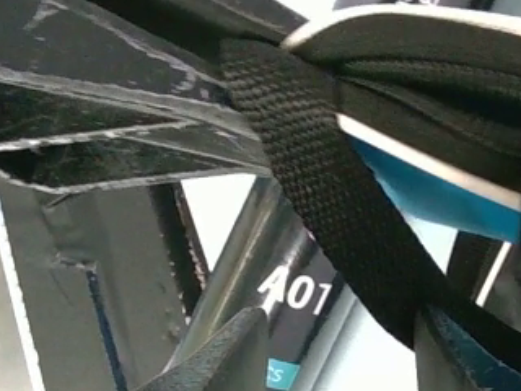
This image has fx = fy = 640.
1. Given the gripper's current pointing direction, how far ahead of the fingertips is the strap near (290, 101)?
9 millimetres
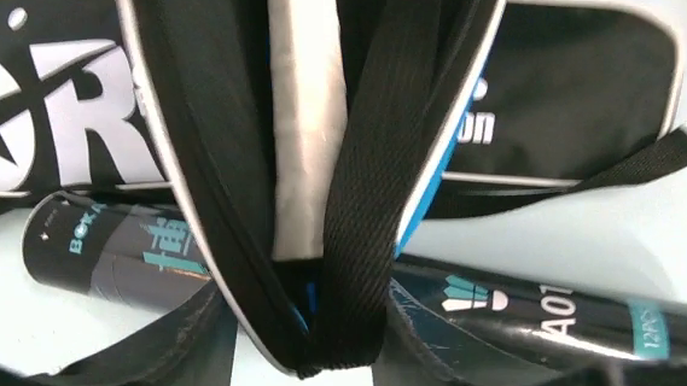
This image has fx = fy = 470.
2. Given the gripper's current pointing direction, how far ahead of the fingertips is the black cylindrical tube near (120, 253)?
81 millimetres
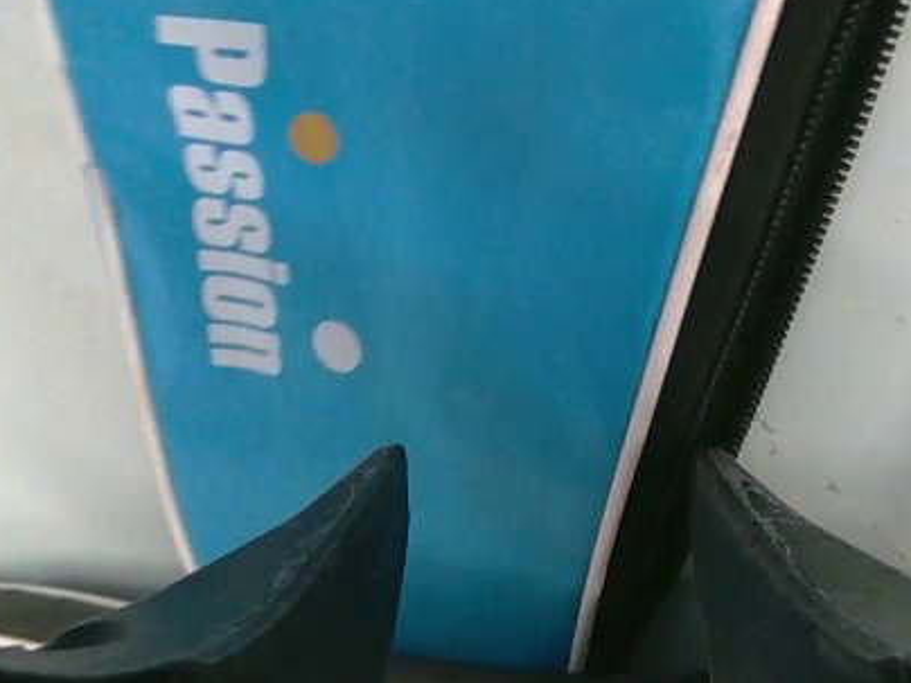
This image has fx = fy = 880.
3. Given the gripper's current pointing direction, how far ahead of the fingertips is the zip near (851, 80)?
16 millimetres
